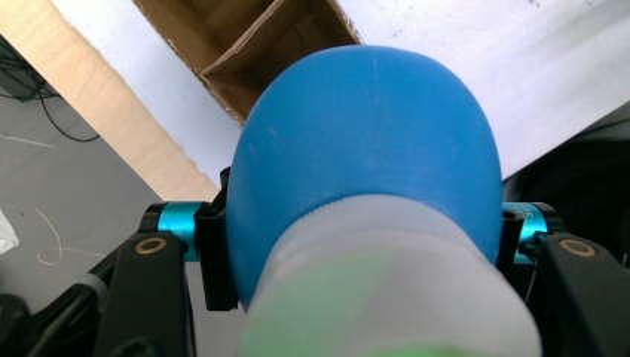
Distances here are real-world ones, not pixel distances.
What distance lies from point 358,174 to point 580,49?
16.46 inches

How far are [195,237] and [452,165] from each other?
0.251ft

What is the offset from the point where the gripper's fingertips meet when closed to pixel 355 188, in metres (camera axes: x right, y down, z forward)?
(0.000, -0.005, -0.036)

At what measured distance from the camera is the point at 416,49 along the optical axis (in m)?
0.358

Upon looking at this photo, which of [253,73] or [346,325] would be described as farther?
[253,73]

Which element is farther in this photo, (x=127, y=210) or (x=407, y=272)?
(x=127, y=210)

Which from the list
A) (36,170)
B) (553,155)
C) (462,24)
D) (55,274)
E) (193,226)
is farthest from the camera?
(55,274)

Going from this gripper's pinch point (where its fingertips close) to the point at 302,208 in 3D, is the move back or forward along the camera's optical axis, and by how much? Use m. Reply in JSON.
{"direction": "back", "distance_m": 0.034}

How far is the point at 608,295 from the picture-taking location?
67 millimetres

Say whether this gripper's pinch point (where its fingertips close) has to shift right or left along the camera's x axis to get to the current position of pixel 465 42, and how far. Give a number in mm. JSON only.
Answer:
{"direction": "right", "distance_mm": 156}

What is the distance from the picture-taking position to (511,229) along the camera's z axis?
0.097m

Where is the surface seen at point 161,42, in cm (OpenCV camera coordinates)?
(-17.5, -15.4, 36.3)

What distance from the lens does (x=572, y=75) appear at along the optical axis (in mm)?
362

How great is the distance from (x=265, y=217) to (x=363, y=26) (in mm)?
327

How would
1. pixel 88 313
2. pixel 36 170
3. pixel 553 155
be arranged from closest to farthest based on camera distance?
pixel 88 313 → pixel 553 155 → pixel 36 170

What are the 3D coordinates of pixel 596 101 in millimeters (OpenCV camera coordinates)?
(325, -88, 370)

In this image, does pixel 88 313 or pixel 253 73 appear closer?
pixel 88 313

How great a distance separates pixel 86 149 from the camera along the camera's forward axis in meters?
1.095

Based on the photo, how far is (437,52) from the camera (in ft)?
1.176

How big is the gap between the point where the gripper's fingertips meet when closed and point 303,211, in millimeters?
37

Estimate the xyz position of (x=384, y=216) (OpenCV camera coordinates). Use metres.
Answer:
(0.015, 0.008, 0.069)

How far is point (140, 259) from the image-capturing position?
0.078 m

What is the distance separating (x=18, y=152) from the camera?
3.623 ft

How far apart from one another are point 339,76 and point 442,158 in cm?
3.4

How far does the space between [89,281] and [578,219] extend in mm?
602

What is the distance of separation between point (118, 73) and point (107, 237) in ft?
3.377

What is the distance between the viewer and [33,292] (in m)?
1.276
